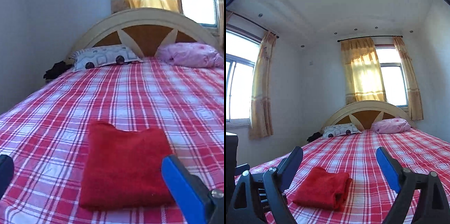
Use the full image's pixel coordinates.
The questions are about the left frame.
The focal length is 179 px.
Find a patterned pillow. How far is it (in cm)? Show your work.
Location: (106, 56)
Edges: (73, 60), (133, 51)
Size in pixels = √((133 − 73)² + (60 − 51)²) = 61 px
Physical size ≈ 54.3 cm
Depth = focal length × physical size ÷ size in pixels = 179 × 54.3 ÷ 61 = 159.3 cm
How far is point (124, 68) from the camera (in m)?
1.392
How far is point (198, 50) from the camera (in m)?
1.318
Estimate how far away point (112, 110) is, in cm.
69.0
